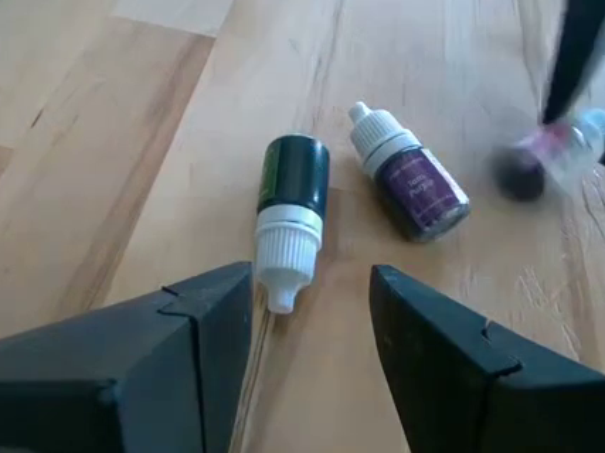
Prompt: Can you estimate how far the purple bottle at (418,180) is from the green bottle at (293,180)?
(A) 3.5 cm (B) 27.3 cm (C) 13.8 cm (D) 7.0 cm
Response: A

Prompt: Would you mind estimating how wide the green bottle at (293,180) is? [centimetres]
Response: 1.6 cm

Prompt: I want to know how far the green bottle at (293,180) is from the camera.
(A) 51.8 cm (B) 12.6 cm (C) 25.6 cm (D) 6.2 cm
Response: B

